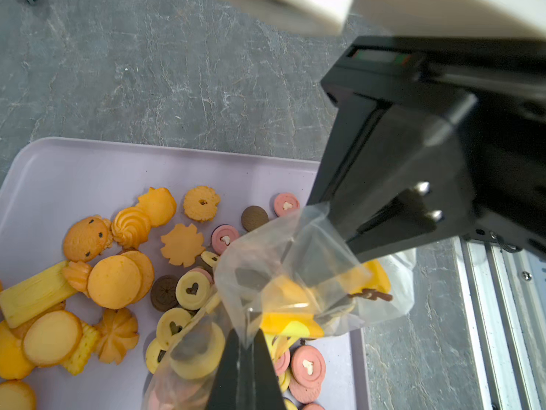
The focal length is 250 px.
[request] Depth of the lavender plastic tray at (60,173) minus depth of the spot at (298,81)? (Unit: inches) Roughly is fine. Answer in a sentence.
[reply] My estimate is -5 in.
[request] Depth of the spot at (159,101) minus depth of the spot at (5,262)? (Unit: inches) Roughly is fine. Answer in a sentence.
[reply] My estimate is 4 in.
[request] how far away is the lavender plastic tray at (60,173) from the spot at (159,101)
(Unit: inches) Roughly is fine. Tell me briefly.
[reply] Around 6 in.
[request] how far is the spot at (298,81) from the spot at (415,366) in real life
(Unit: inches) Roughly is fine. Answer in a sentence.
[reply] They're about 14 in apart.
